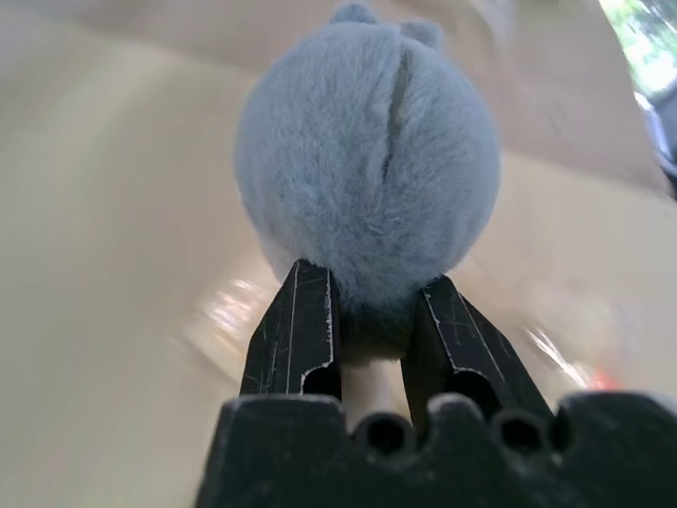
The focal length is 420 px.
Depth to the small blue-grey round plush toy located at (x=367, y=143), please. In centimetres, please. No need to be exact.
8
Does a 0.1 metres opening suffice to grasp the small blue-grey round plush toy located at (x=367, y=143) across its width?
Yep.
